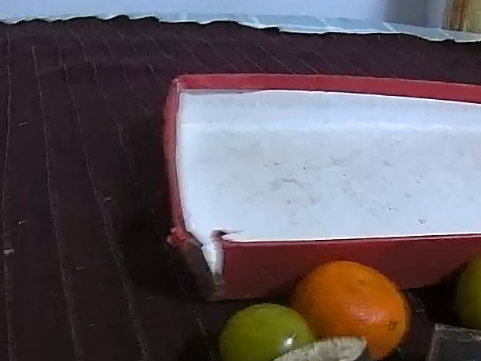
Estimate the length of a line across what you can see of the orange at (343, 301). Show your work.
Actual size ≈ 4.4 cm
Edge pixels: (298, 284), (408, 327)
Size in pixels = √((408 - 298)² + (327 - 284)²) = 118 px
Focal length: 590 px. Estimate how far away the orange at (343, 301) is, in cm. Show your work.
Distance from the camera = focal length × actual size / size in pixels = 590 × 4.4 / 118 = 22.0 cm
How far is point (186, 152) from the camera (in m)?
0.35
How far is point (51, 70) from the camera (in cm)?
48.6
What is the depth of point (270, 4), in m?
0.93
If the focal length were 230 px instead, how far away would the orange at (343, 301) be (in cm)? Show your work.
Distance from the camera = focal length × actual size / size in pixels = 230 × 4.4 / 118 = 8.6 cm
